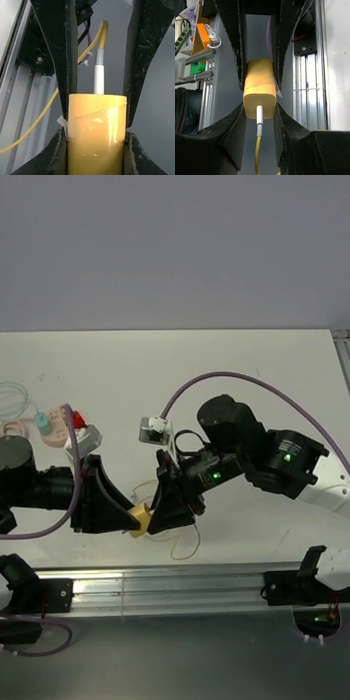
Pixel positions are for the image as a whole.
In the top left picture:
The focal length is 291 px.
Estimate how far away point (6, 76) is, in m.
0.468
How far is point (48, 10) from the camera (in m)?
0.119
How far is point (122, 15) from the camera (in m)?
0.759
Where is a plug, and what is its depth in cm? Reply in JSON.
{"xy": [94, 136], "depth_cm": 12.8}
